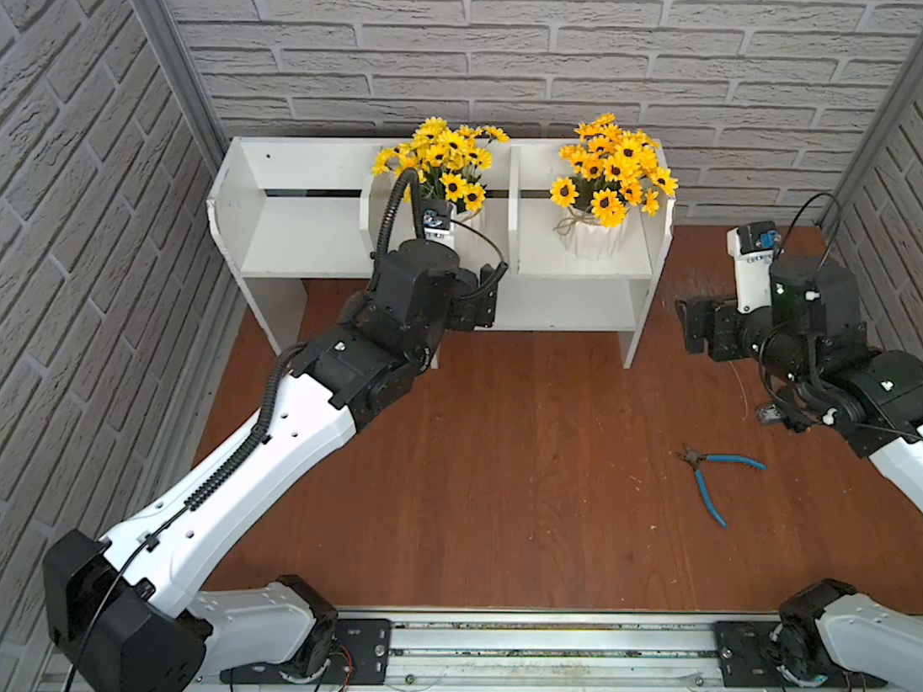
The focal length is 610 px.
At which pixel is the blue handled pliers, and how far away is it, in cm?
(696, 460), 91.7 cm
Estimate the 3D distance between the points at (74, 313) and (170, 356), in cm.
25.1
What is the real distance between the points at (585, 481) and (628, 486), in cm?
6.3
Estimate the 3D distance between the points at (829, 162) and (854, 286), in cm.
76.1
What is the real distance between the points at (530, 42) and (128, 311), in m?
0.74
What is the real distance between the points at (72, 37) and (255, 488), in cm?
67.3
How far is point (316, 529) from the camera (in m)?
0.86
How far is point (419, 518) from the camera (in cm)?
86.5
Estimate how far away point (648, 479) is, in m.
0.91
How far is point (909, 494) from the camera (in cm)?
47.6
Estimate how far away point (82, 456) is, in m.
0.80
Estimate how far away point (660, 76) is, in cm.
103.3
